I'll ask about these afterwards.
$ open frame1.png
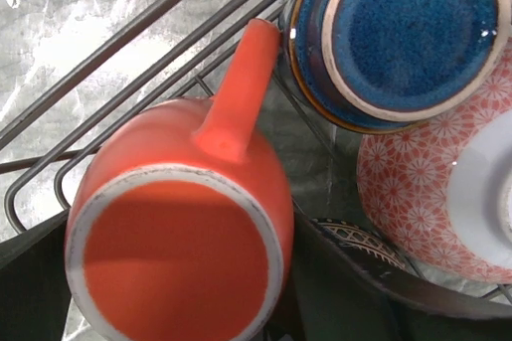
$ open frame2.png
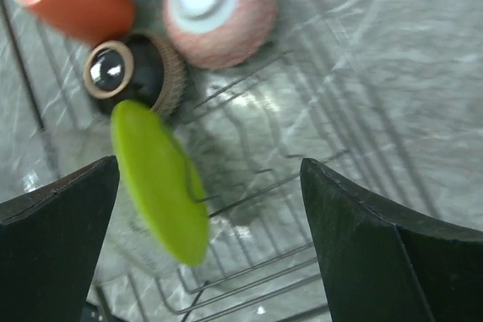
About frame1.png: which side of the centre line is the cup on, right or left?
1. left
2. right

2

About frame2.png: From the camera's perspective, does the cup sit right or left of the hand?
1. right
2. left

2

